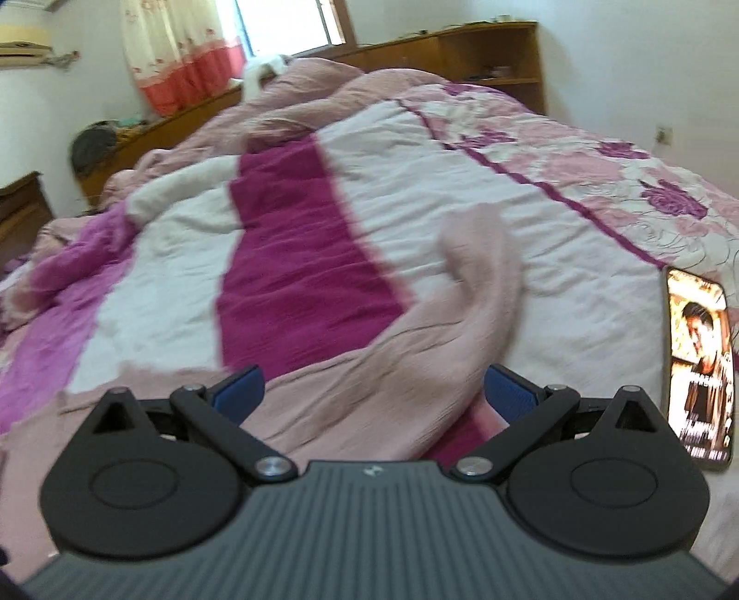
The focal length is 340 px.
Input: Find a sleeve and give the pixel.
Output: [481, 286]
